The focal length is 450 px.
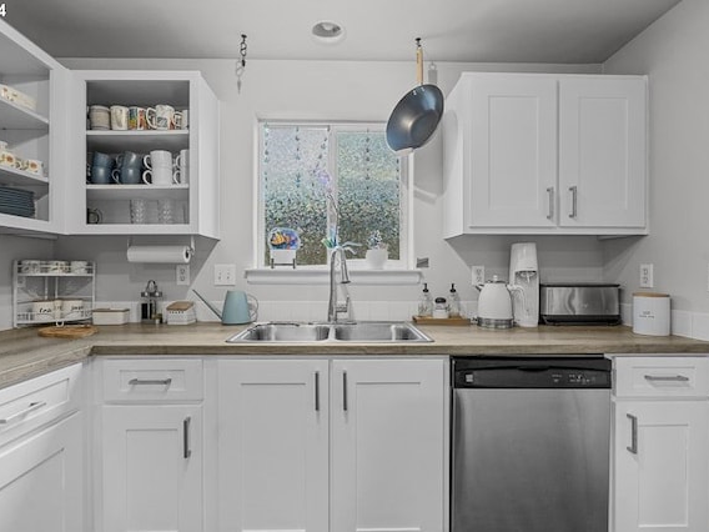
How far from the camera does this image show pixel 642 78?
2.16m

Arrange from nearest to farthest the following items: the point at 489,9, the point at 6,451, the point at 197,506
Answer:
the point at 6,451
the point at 197,506
the point at 489,9

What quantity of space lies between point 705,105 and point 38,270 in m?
2.99

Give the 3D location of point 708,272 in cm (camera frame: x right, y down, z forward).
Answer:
(140, 3, 182)

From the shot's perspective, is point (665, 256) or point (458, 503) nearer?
point (458, 503)

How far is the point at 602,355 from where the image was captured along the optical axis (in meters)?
1.77

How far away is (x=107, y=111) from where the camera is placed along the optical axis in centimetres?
214

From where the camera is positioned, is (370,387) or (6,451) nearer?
(6,451)

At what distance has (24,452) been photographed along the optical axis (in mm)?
1359

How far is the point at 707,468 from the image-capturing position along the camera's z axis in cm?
176

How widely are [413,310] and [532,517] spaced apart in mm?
1080

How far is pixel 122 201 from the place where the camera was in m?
2.37

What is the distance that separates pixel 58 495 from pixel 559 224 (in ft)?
7.51

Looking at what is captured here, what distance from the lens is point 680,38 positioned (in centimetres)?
196

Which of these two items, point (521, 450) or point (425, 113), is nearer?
point (521, 450)

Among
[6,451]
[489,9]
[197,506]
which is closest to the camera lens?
[6,451]

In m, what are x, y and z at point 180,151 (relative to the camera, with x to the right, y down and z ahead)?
(-0.87, -0.57, 2.24)

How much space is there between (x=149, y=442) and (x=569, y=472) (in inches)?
63.3

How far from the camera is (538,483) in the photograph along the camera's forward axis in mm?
1733

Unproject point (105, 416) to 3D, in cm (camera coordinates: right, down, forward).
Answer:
(-95, 57, 171)

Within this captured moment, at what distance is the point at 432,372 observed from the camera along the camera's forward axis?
5.72ft

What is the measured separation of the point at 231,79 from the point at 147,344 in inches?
58.8

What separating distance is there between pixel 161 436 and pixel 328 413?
64 centimetres
